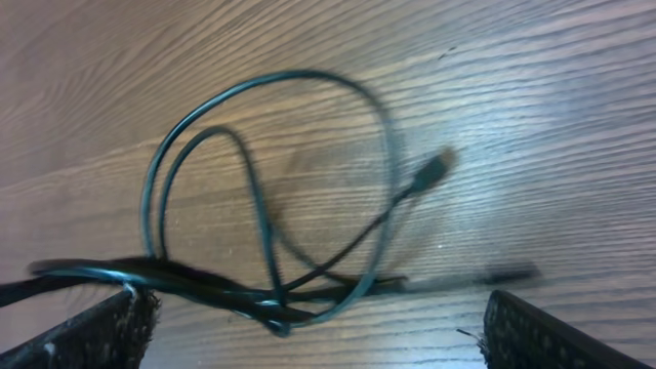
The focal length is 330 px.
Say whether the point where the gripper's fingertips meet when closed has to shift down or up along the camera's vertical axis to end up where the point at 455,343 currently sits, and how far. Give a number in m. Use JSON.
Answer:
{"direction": "down", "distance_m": 0.079}

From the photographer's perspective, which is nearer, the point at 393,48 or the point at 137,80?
the point at 393,48

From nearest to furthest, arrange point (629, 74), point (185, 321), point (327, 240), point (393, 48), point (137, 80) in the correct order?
point (629, 74)
point (393, 48)
point (327, 240)
point (185, 321)
point (137, 80)

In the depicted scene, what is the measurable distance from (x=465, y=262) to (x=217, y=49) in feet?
0.979

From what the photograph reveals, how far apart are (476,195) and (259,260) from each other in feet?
0.634

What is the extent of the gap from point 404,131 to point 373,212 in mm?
66

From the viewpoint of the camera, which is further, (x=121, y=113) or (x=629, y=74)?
(x=121, y=113)

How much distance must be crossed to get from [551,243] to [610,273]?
0.033 meters

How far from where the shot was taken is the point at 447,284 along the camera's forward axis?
0.236 meters

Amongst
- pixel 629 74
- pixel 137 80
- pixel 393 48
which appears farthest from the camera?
pixel 137 80

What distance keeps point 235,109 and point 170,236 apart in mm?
158

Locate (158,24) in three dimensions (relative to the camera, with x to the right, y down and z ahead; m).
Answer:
(-0.189, -0.180, 0.375)

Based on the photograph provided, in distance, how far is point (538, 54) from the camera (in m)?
0.212

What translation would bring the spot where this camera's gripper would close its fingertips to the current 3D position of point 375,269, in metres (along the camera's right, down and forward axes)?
(0.040, 0.032, 0.164)

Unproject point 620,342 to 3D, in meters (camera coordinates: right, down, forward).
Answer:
(0.173, 0.094, 0.193)

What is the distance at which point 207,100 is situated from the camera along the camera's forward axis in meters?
0.339

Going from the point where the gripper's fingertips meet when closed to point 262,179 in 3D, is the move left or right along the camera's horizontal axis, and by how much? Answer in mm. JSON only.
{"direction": "left", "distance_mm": 57}

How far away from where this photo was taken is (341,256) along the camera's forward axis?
0.892ft

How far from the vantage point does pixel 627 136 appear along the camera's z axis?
0.193 meters

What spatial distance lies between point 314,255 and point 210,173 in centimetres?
13.8

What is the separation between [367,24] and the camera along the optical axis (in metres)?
0.264

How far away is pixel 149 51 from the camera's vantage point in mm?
380

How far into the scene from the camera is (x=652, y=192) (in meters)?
0.188

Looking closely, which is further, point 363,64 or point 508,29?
point 363,64

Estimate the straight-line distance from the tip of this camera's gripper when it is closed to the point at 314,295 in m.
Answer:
0.198

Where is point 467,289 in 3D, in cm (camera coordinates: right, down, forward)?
(9.9, 7.4, 23.0)

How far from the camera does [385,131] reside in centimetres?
25.6
